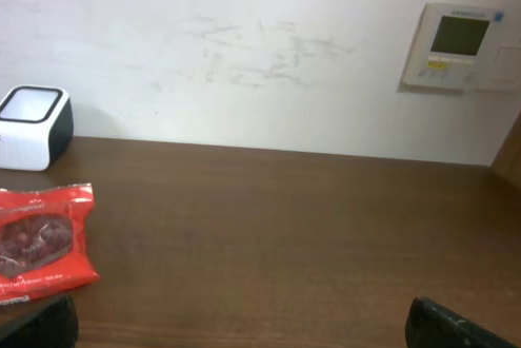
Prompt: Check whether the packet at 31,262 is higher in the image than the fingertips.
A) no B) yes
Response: B

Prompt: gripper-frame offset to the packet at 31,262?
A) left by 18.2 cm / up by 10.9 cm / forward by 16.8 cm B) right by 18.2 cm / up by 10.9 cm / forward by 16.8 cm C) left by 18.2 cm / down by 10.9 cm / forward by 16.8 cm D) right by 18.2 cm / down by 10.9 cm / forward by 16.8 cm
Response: C

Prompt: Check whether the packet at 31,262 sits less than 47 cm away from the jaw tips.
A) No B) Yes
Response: B

